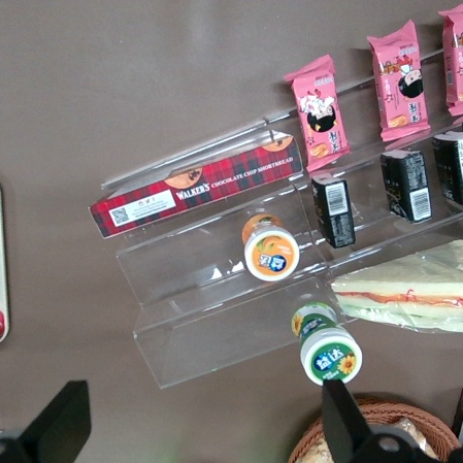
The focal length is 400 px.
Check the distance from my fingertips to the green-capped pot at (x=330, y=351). About 0.235 metres.
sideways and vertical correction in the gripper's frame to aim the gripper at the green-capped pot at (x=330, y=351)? 0.097 metres to the right; 0.069 metres down.
